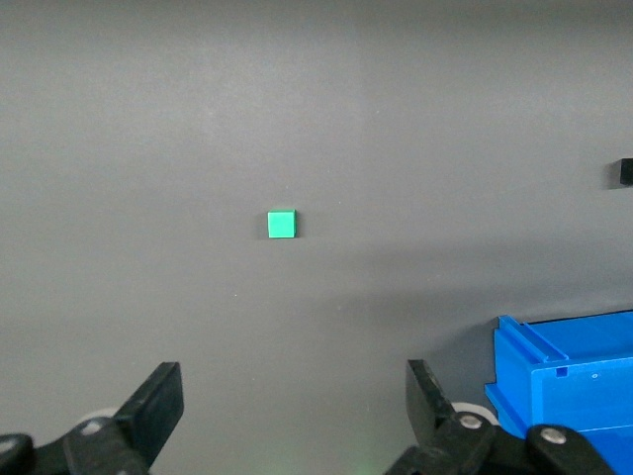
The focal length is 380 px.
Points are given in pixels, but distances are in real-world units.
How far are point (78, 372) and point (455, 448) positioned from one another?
2.283 ft

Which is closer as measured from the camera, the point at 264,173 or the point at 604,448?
the point at 264,173

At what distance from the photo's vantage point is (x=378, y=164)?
54.4 cm

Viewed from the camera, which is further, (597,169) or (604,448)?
(604,448)

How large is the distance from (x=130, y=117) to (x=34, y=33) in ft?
0.519

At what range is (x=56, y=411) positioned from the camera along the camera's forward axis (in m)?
0.635

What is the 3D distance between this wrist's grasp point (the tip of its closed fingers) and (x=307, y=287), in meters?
0.421

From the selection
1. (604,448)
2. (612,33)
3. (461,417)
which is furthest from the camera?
(604,448)

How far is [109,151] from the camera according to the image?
0.543 metres

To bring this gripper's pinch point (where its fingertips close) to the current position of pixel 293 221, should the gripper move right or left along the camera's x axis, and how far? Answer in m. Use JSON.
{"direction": "left", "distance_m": 0.027}

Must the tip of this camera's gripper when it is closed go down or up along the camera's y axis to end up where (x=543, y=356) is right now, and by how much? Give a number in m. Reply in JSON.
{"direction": "down", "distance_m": 0.078}

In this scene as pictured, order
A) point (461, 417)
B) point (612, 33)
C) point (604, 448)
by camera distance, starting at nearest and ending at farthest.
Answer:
1. point (461, 417)
2. point (612, 33)
3. point (604, 448)

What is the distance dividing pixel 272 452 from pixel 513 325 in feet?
1.462

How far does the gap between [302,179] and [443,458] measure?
1.599 feet

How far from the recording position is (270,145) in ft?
1.770

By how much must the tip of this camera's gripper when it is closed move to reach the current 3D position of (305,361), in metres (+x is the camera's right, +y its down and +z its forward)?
(-0.013, 0.129, 0.448)

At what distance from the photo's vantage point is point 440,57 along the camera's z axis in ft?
1.681

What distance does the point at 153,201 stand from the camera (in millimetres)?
558

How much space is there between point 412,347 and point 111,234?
494mm

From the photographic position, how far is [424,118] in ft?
1.738

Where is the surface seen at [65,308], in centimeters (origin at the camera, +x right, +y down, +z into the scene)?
(-39.8, 10.4, 59.5)

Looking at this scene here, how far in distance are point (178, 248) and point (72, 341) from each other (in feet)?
0.784

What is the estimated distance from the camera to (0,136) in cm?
53.9

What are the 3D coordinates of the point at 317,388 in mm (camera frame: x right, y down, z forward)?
(-3, 239, 623)

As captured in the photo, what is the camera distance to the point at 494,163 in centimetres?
54.2

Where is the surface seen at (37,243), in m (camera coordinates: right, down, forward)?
(-0.426, 0.003, 0.573)

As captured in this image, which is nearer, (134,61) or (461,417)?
(461,417)
